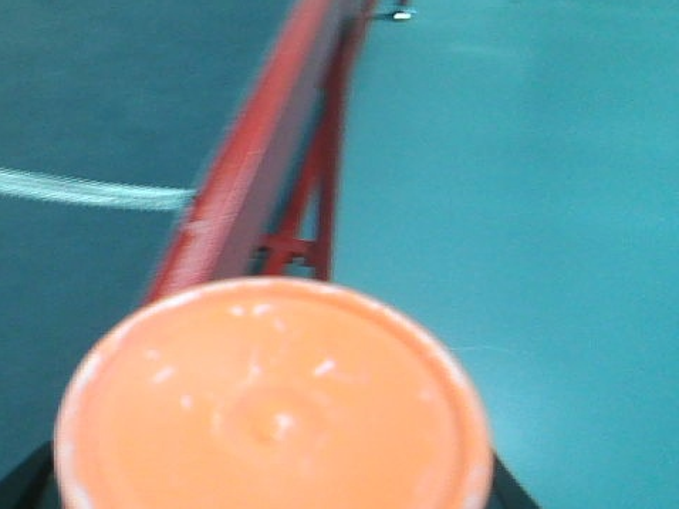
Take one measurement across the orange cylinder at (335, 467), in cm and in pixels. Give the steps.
Physical size ≈ 5.2 cm
Edge pixels: (56, 467), (492, 467)
Apparent size = 492 - 56 = 436 px
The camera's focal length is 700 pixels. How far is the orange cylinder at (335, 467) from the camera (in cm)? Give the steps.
Depth = focal length × physical size / apparent size = 700 × 5.2 / 436 = 8.3 cm
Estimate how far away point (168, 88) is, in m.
0.703
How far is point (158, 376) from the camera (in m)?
0.093
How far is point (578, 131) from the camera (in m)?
2.261
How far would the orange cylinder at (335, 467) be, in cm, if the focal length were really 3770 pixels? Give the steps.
Depth = focal length × physical size / apparent size = 3770 × 5.2 / 436 = 45.0 cm
